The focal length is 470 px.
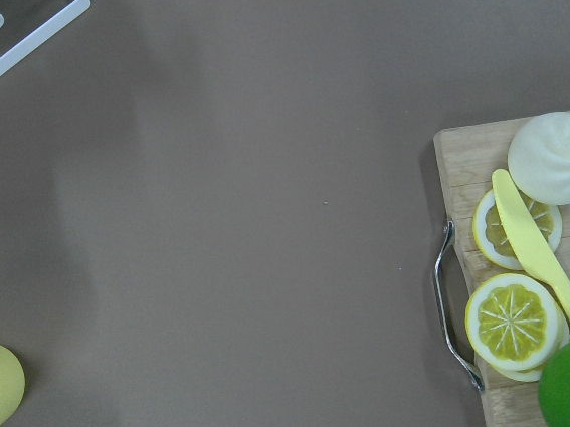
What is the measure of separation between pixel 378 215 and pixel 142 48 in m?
0.21

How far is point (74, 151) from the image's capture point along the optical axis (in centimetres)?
33.8

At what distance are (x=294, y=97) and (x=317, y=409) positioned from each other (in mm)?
218

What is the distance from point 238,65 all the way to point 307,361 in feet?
0.71

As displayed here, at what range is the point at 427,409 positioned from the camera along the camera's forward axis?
31.5 centimetres

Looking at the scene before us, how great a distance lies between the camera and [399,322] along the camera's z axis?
1.054 feet

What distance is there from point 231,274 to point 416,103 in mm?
180

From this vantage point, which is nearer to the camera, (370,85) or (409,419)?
(409,419)

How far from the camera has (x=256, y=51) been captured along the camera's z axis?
0.34m

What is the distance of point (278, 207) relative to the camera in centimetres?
33.1

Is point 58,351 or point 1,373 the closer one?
point 1,373

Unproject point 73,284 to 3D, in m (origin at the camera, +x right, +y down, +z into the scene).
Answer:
(-0.147, 0.050, 0.329)

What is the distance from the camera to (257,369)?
0.32 m

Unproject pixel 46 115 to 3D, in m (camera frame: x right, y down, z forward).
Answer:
(-0.173, -0.072, 0.341)

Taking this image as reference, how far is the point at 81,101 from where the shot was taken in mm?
342

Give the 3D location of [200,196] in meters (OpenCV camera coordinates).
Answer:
(-0.060, -0.012, 0.333)

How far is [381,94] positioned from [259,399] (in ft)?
0.75

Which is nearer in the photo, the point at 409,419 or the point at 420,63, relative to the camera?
the point at 409,419

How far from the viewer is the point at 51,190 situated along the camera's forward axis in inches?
13.22

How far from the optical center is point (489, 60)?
338 millimetres
